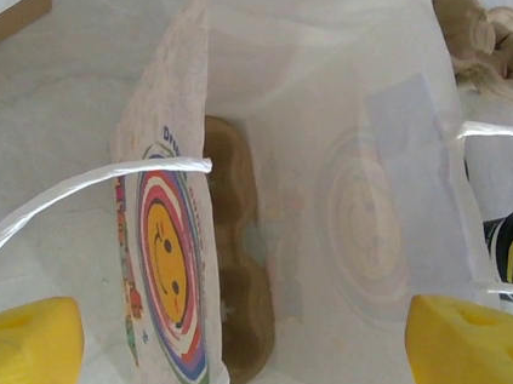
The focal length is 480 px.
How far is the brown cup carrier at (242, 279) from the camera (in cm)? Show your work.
True size: about 20.6 cm
Opposite edges: (228, 124), (252, 377)
Size in pixels = sqrt((252 - 228)^2 + (377 - 124)^2) = 254 px
Distance from the camera = focal length * true size / size in pixels = 480 * 20.6 / 254 = 38.9 cm
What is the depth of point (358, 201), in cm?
28.0
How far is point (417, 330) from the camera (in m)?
0.088
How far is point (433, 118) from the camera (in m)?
0.223
